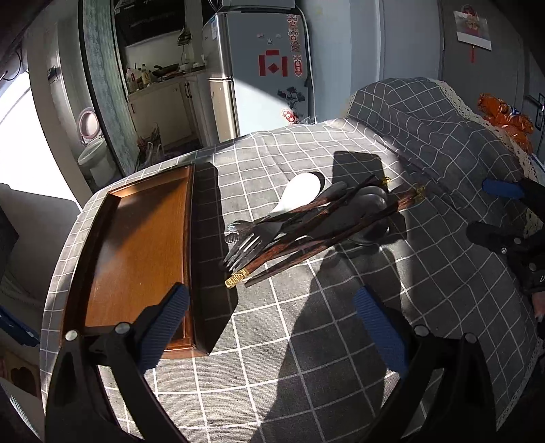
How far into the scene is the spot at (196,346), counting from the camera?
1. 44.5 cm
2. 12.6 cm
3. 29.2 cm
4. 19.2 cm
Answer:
2
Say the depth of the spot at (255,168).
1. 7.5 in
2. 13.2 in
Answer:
2
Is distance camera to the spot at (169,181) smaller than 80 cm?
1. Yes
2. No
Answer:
1
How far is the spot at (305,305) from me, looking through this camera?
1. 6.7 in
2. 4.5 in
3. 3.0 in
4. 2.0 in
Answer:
1
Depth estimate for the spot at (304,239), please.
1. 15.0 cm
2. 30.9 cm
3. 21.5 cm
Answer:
3
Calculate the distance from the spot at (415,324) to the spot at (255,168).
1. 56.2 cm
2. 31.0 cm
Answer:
2
